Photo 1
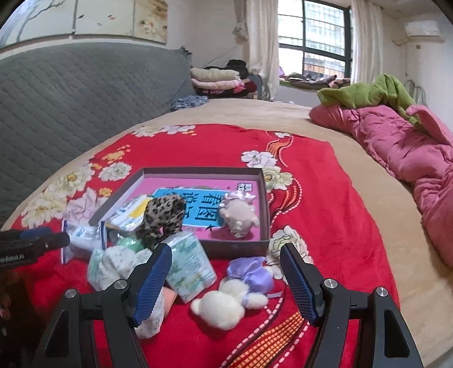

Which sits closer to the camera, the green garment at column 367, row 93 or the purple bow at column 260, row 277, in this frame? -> purple bow
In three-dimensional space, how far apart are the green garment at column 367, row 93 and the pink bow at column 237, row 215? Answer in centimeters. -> 106.4
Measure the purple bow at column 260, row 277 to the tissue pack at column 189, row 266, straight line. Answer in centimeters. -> 8.4
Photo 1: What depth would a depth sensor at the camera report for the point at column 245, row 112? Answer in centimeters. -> 115.6
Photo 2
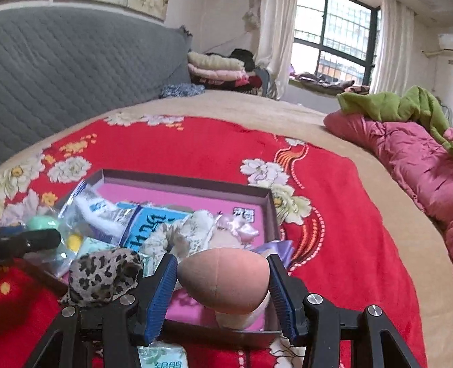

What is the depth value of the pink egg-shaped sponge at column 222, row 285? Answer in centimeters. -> 9.6
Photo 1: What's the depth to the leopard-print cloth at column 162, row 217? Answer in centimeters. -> 20.7
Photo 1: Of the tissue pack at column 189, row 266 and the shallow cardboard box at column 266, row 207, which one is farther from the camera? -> shallow cardboard box
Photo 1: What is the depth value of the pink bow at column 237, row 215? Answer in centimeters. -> 26.5
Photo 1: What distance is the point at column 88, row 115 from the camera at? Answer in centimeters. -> 66.0
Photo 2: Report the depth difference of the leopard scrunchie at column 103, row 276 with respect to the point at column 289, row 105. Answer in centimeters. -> -141.8
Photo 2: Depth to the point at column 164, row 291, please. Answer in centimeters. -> 8.4
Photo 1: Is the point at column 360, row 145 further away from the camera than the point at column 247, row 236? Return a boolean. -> True
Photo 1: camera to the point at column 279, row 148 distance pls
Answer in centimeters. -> 59.4
